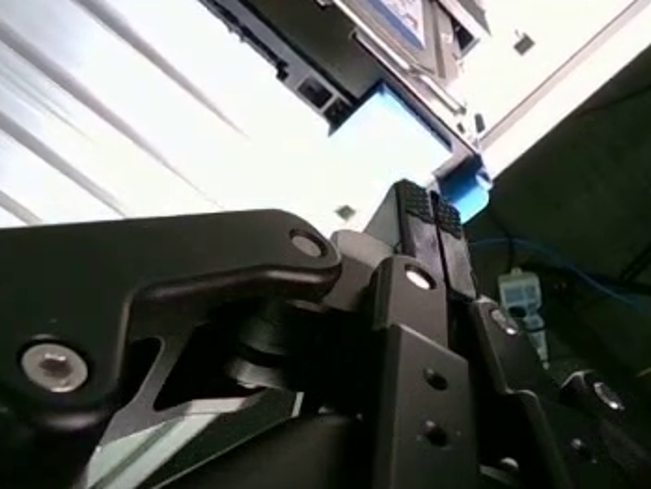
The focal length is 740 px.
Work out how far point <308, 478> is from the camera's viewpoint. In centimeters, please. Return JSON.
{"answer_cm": 7.9}

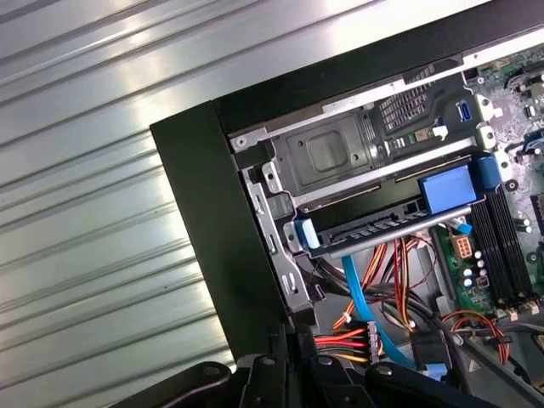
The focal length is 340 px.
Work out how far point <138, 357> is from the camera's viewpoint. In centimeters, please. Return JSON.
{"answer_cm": 35.9}

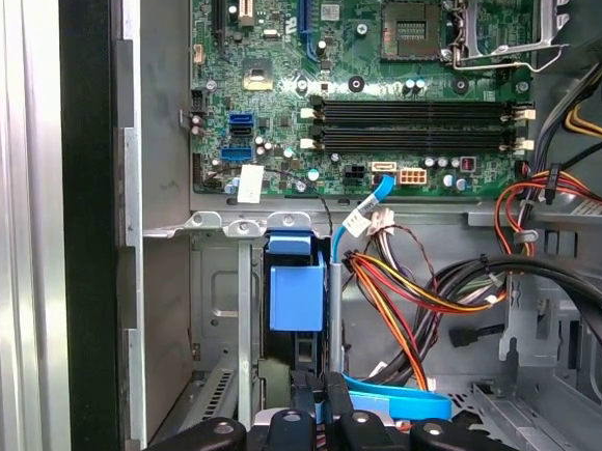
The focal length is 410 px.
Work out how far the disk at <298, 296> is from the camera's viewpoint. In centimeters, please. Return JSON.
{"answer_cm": 16.4}

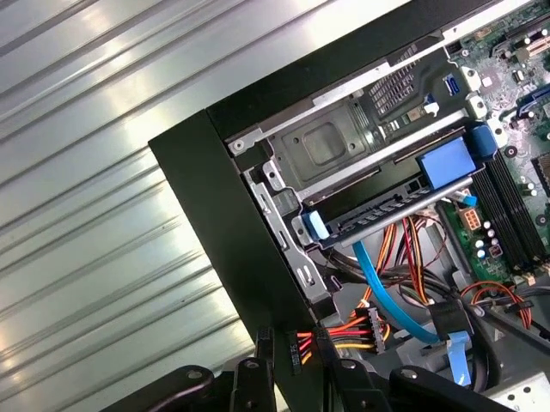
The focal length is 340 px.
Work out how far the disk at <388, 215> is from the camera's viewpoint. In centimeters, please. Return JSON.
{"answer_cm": 20.5}

